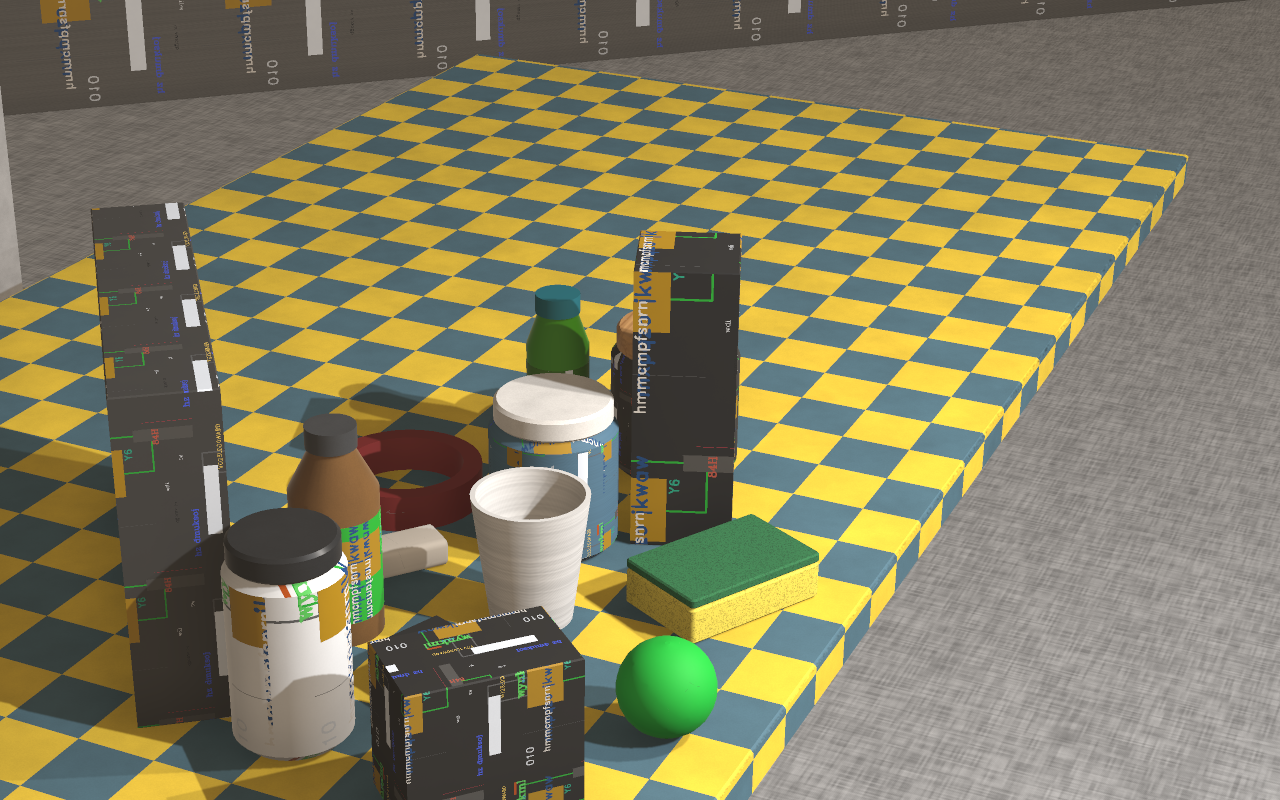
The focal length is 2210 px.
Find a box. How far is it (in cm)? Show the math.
Position in the image: (164, 460)
Edge pixels: (113, 468), (225, 459)
Size in pixels = √((225 − 113)² + (468 − 459)²) = 112 px
True size ≈ 5.7 cm
Depth = focal length × true size ÷ size in pixels = 2210 × 5.7 ÷ 112 = 112.5 cm
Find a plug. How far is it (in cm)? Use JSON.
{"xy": [413, 550], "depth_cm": 135.1}
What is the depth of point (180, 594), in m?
1.170
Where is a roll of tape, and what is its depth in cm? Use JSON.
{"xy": [425, 457], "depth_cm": 148.1}
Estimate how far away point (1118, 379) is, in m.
3.321
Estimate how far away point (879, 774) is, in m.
2.367
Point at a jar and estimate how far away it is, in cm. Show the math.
Position in the image: (288, 633)
Edge pixels: (279, 508), (297, 759)
Size in pixels = √((297 − 279)² + (759 − 508)²) = 252 px
True size ≈ 13.3 cm
Depth = focal length × true size ÷ size in pixels = 2210 × 13.3 ÷ 252 = 116.6 cm
